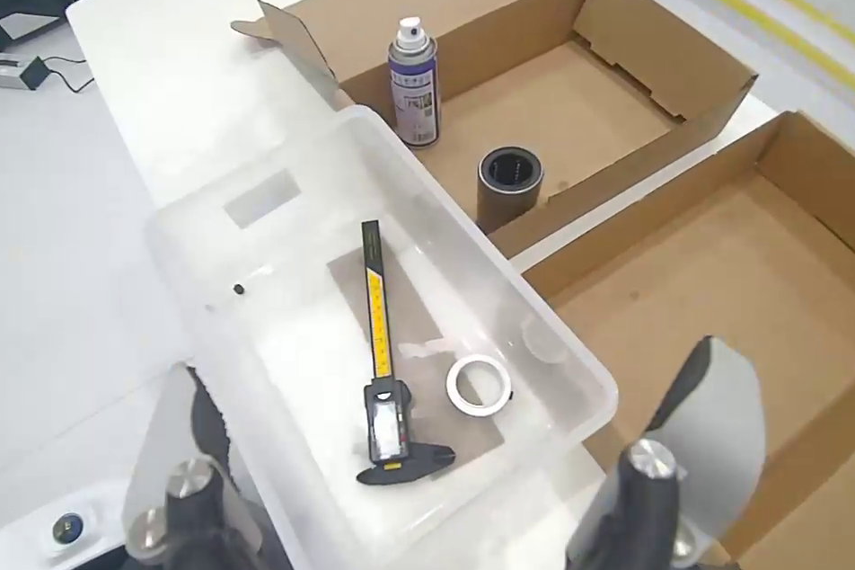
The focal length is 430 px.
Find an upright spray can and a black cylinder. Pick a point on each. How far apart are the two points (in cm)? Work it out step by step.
Upright spray can: pixel (416, 81), depth: about 37.0 cm
Black cylinder: pixel (506, 183), depth: about 36.0 cm
Difference across the image: about 12.2 cm
Depth difference = 37.0 - 36.0 = 1.0 cm
Distance = sqrt(difference across the image^2 + depth difference^2) = sqrt(12.2^2 + 1.0^2) = 12.2 cm
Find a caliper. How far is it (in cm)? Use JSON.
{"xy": [383, 356], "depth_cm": 34.8}
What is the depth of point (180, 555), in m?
0.070
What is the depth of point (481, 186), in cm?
33.9
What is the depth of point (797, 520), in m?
0.235
